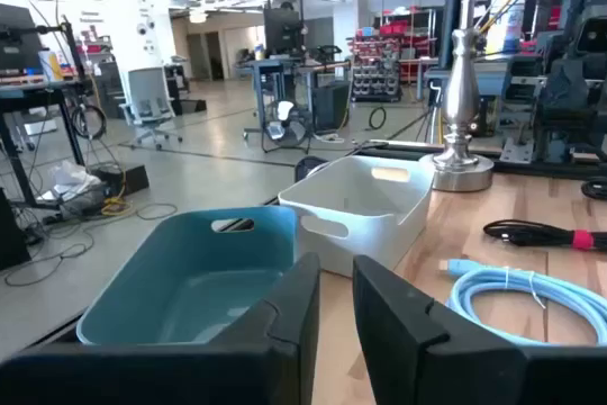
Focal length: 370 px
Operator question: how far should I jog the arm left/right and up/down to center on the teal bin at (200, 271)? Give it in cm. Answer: 12.2 to the left and 14.6 down
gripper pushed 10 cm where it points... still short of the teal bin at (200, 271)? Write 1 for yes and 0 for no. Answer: 1
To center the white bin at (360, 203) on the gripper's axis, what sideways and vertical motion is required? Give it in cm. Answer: 7.0 to the right and 11.6 down
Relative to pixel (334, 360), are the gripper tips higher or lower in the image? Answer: higher
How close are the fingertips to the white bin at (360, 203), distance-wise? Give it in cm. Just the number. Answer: 41.2
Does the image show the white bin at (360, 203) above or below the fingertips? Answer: above
